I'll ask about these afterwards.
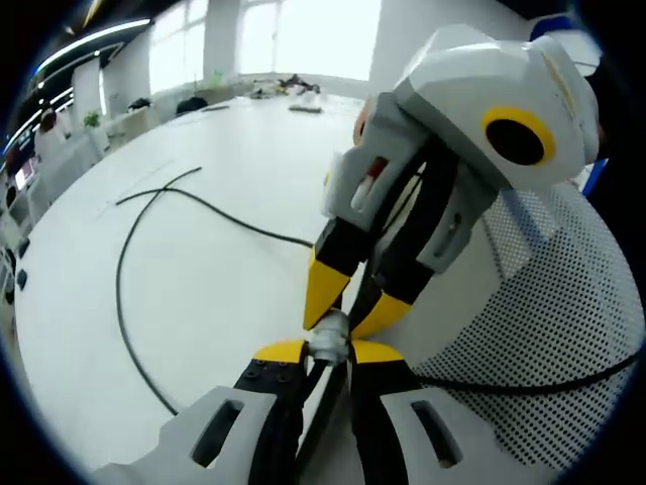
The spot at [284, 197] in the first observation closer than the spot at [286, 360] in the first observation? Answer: No.
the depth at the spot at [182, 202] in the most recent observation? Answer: 0.333 metres.
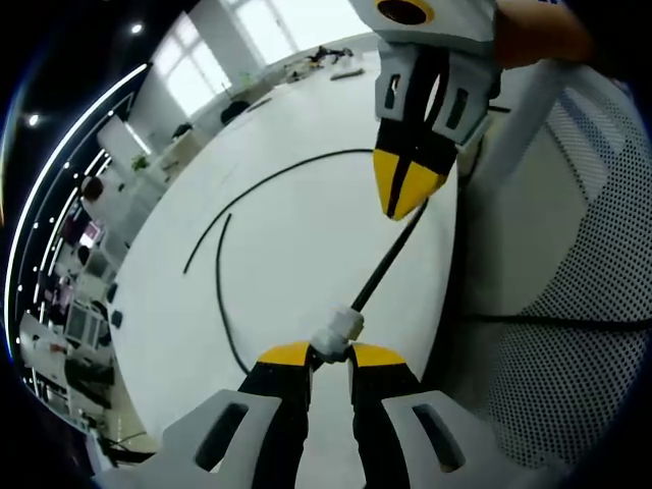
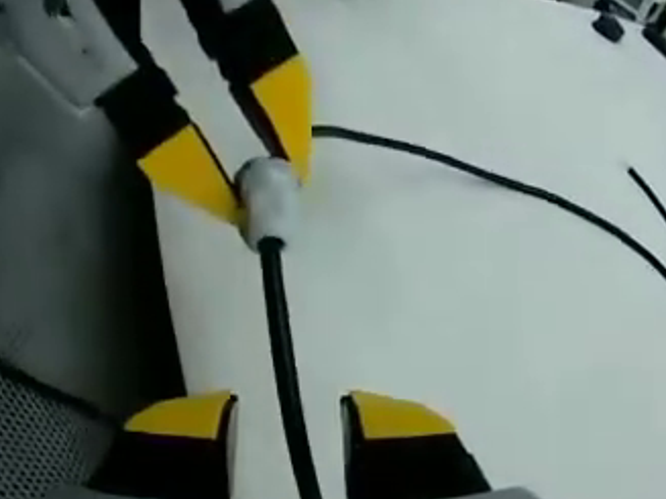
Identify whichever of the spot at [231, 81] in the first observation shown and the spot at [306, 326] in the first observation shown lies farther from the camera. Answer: The spot at [231, 81] in the first observation shown.
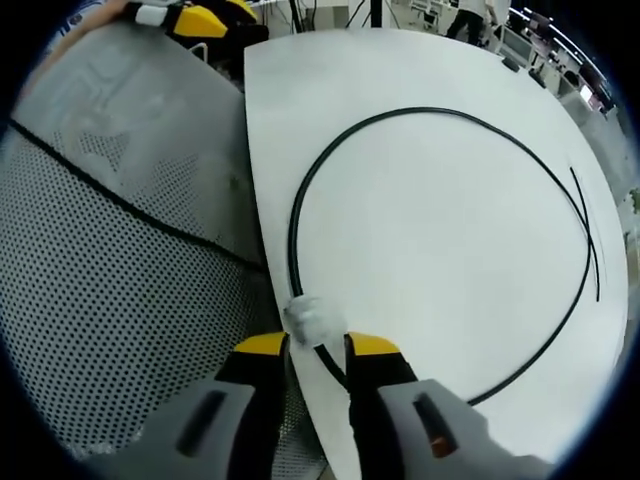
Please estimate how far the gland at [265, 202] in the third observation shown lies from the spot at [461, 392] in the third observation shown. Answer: 0.166 metres.
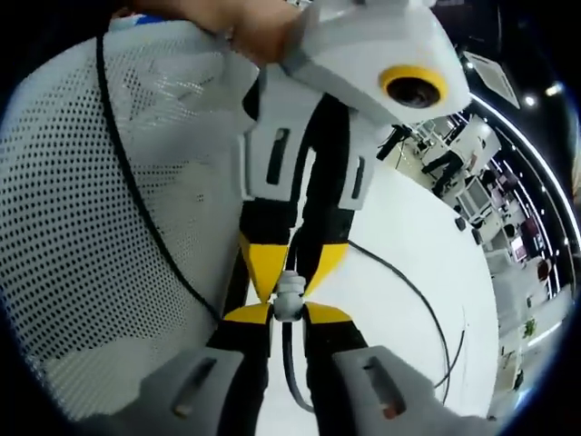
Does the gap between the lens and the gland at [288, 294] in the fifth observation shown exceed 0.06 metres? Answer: Yes.
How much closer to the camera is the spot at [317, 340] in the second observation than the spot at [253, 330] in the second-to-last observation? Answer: 0.036 metres.
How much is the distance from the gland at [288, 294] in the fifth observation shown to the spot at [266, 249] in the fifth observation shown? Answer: 0.039 metres.
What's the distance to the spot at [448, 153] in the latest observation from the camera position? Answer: 2.567 metres.
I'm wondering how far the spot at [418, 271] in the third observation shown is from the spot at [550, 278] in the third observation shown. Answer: 0.106 metres.
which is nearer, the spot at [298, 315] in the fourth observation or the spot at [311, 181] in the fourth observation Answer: The spot at [298, 315] in the fourth observation.
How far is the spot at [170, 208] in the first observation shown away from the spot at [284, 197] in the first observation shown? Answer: 0.223 metres.
